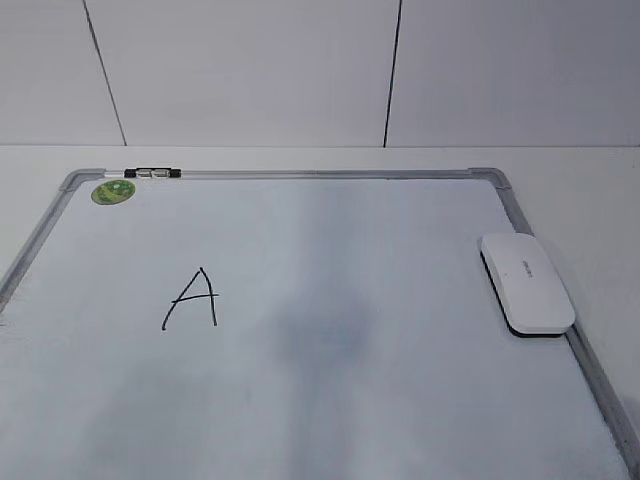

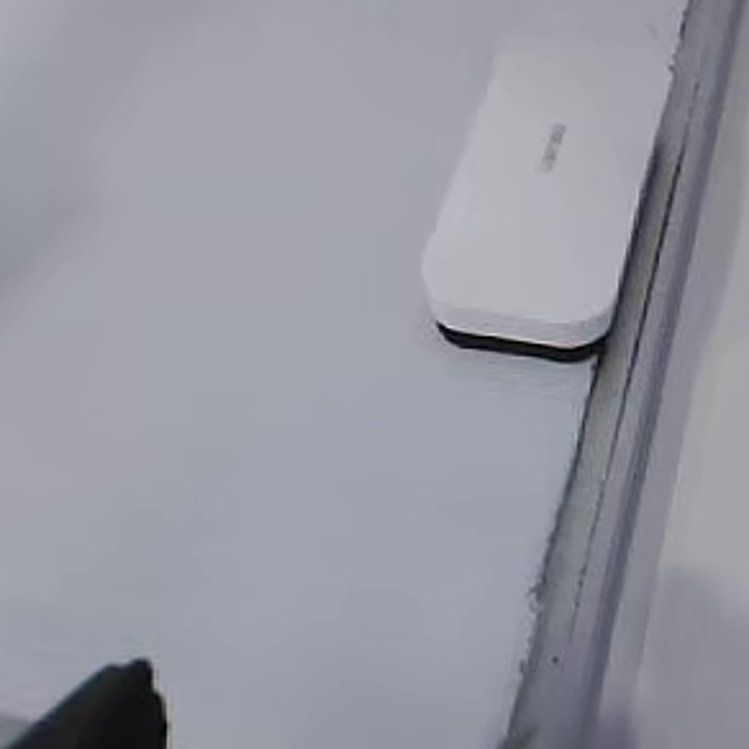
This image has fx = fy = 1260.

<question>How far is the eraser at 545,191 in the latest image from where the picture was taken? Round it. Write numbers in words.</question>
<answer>sixteen inches</answer>
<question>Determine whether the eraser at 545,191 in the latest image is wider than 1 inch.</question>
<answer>yes</answer>
